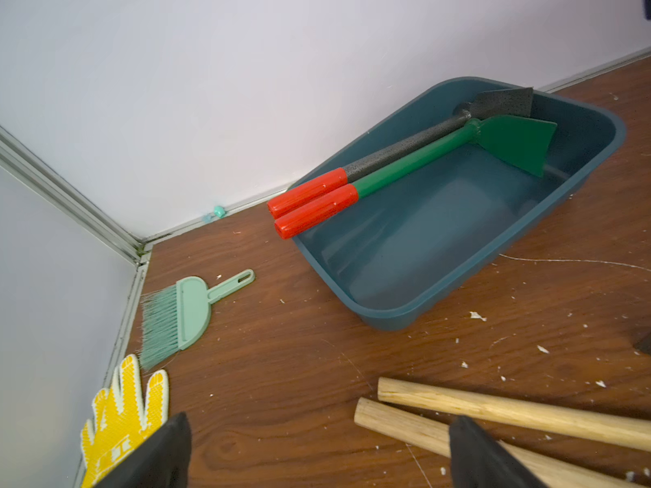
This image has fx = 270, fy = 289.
camera to the spot at (184, 53) distance pls
1: 37.8 centimetres 2: 9.0 centimetres 3: 14.6 centimetres 4: 23.5 centimetres
=> 1
Quick one: depth of the spot at (516, 212)?
1: 35.2 centimetres 2: 19.7 centimetres
=> 1
Which of these two is further from the camera: the spot at (294, 155), the spot at (159, 26)?
1: the spot at (159, 26) 2: the spot at (294, 155)
=> 2
How much distance separates the camera from the spot at (624, 337)?
1: 25.2 centimetres 2: 101.2 centimetres 3: 12.6 centimetres 4: 50.5 centimetres
=> 1
Camera distance of the spot at (289, 285)?
1: 38.6 centimetres 2: 150.6 centimetres 3: 60.8 centimetres 4: 95.6 centimetres
=> 1
camera to the spot at (74, 425) distance pls
1: 56.9 centimetres 2: 22.0 centimetres 3: 91.5 centimetres 4: 35.4 centimetres
=> 4
Could you work out the distance between the spot at (74, 425) and the spot at (289, 285)?
1: 51.7 centimetres 2: 35.2 centimetres 3: 16.3 centimetres 4: 24.0 centimetres
=> 2
